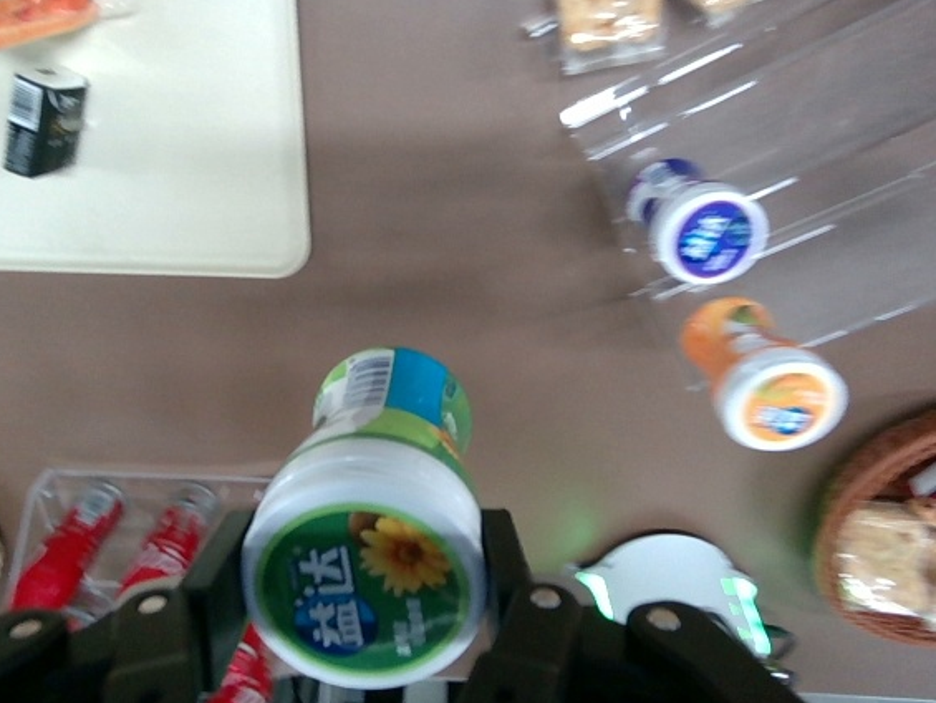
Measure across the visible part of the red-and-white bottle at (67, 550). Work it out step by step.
Physical span: about 4.8 cm
Opposite edges: (48, 537), (89, 565)
Span in pixels = sqrt((89 - 48)^2 + (565 - 537)^2) = 50 px
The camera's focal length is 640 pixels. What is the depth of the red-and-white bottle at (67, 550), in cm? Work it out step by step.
Depth = focal length * physical span / span in pixels = 640 * 4.8 / 50 = 61.4 cm
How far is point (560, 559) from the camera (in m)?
0.69
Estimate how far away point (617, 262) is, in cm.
53.7
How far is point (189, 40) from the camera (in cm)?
47.5
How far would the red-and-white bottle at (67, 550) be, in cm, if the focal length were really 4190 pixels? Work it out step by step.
Depth = focal length * physical span / span in pixels = 4190 * 4.8 / 50 = 402.2 cm
